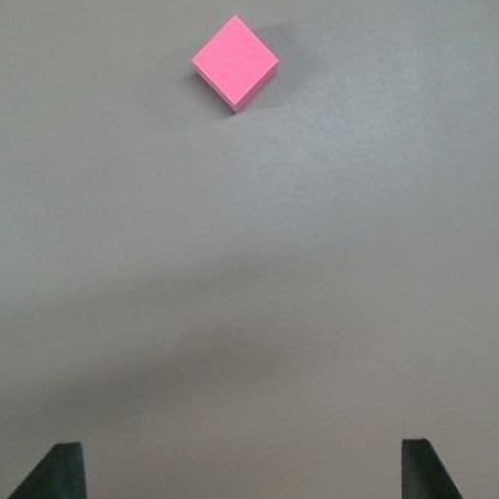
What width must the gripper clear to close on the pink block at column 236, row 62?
2.5 in
